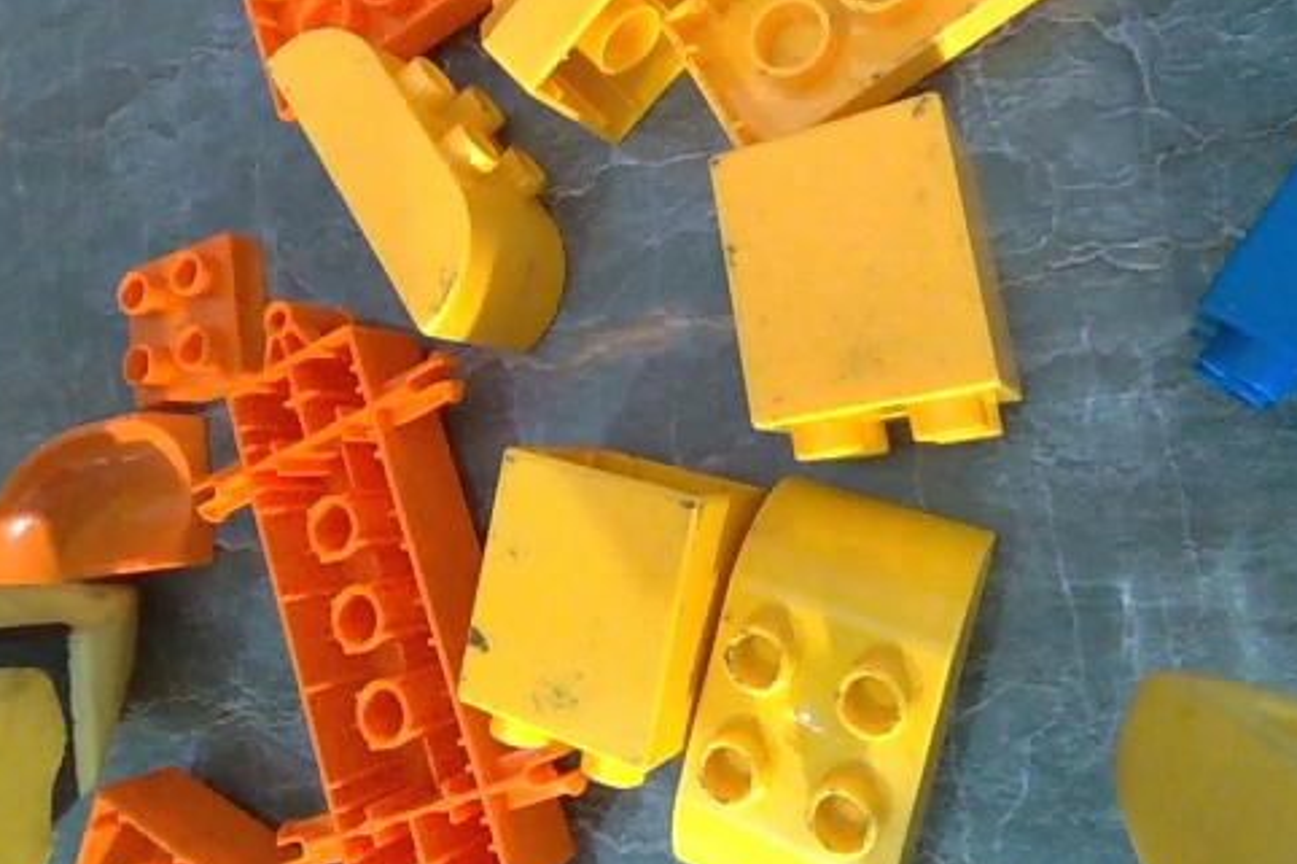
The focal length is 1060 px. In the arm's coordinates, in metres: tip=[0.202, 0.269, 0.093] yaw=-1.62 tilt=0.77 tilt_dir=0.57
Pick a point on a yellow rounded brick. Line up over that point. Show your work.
Yellow rounded brick: at (835, 714)
Where the gripper would land: (801, 641)
Error right in the image ≈ 0.004 m
Error up in the image ≈ -0.010 m
Image right, in the arm's axes = (cos(yaw), sin(yaw)) = (cos(-1.62), sin(-1.62)) = (-0.049, -0.999)
Image up, in the arm's axes = (-sin(yaw), cos(yaw)) = (0.999, -0.049)
Move = error right · image right + error up · image up = 0.004 · (-0.049, -0.999) + (-0.010) · (0.999, -0.049) = (-0.010, -0.004) m
Target = tip + move = (0.202, 0.269) + (-0.010, -0.004) = (0.192, 0.265) m
Length of the move = √((-0.010)² + (-0.004)²) = 0.011 m
Lined up before the move (within 0.02 m)? 0.011 < 0.02, so yes
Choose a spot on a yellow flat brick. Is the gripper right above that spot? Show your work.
Yellow flat brick: at (606, 609)
Where the gripper would land: (801, 641)
Error right in the image ≈ -0.024 m
Error up in the image ≈ 0.004 m
Image right, in the arm's axes = (cos(yaw), sin(yaw)) = (cos(-1.62), sin(-1.62)) = (-0.049, -0.999)
Image up, in the arm's axes = (-sin(yaw), cos(yaw)) = (0.999, -0.049)
Move = error right · image right + error up · image up = -0.024 · (-0.049, -0.999) + 0.004 · (0.999, -0.049) = (0.005, 0.024) m
Target = tip + move = (0.202, 0.269) + (0.005, 0.024) = (0.207, 0.293) m
Length of the move = √(0.005² + 0.024²) = 0.025 m
Lined up (within 0.02 m)? 0.025 ≥ 0.02, so no
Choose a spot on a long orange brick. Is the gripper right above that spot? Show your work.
Long orange brick: at (378, 609)
Where the gripper would land: (801, 641)
Error right in the image ≈ -0.071 m
Error up in the image ≈ 0.001 m
Image right, in the arm's axes = (cos(yaw), sin(yaw)) = (cos(-1.62), sin(-1.62)) = (-0.049, -0.999)
Image up, in the arm's axes = (-sin(yaw), cos(yaw)) = (0.999, -0.049)
Move = error right · image right + error up · image up = -0.071 · (-0.049, -0.999) + 0.001 · (0.999, -0.049) = (0.004, 0.071) m
Target = tip + move = (0.202, 0.269) + (0.004, 0.071) = (0.206, 0.340) m
Length of the move = √(0.004² + 0.071²) = 0.071 m
Lined up (within 0.02 m)? 0.071 ≥ 0.02, so no
